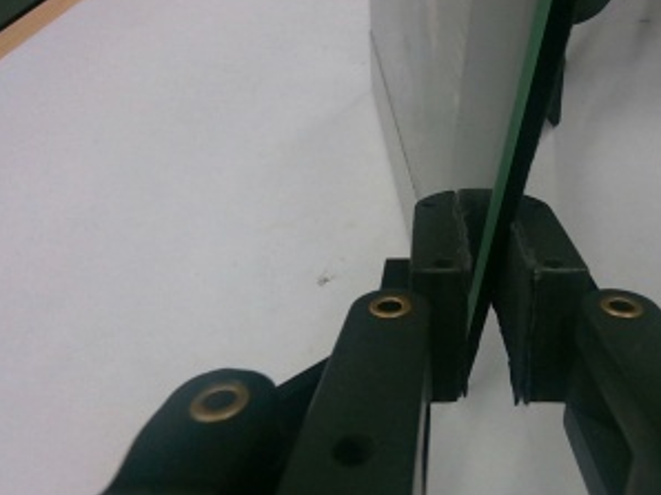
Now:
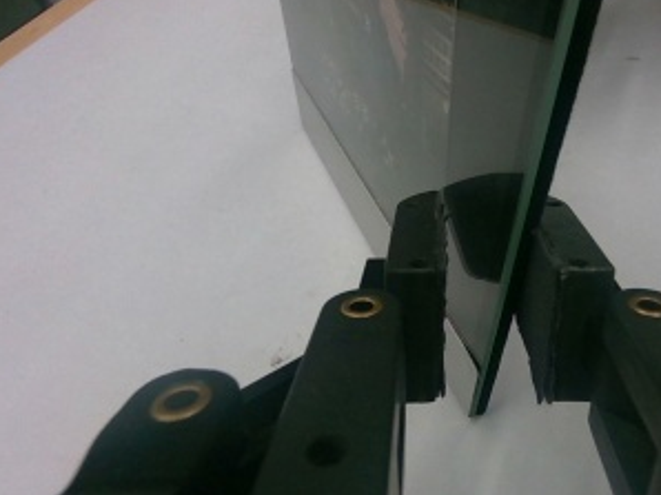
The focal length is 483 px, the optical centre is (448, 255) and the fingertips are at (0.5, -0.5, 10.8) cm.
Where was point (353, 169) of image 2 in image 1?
[398, 138]
